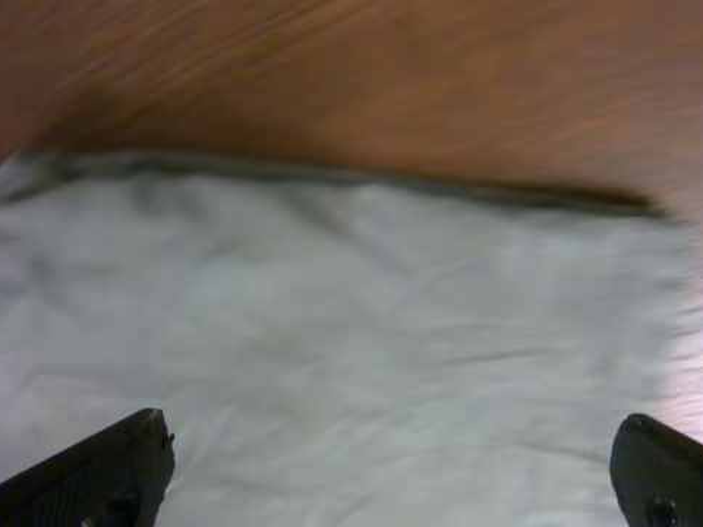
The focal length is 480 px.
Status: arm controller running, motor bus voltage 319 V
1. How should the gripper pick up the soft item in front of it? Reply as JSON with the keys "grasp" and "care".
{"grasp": "pinch a fold or an edge of the cloth between the fingers", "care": "lift slowly so it doesn't slip or snag"}
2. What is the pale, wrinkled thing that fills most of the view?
A piece of grey fabric
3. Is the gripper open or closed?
The gripper is open, with its two fingers wide apart.
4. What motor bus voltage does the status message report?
319 V
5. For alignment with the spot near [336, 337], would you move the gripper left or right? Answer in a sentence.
Relative to my fingers, the spot near [336, 337] is on my left.
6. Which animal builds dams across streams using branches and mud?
The beaver
